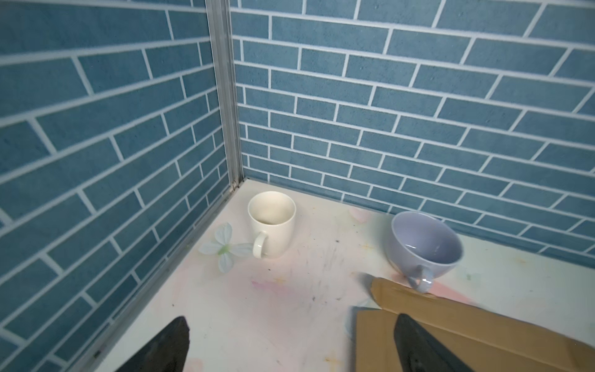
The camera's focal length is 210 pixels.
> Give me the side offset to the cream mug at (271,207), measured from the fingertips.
3 cm left
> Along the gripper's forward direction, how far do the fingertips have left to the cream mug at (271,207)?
~30 cm
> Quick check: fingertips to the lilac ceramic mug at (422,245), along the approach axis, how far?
~28 cm
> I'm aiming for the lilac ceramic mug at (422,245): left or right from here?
right
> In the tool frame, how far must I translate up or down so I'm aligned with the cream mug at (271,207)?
10 cm down
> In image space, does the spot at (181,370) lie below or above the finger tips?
below
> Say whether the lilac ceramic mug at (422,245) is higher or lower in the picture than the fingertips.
higher
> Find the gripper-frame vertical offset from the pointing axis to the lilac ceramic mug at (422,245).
18 cm down
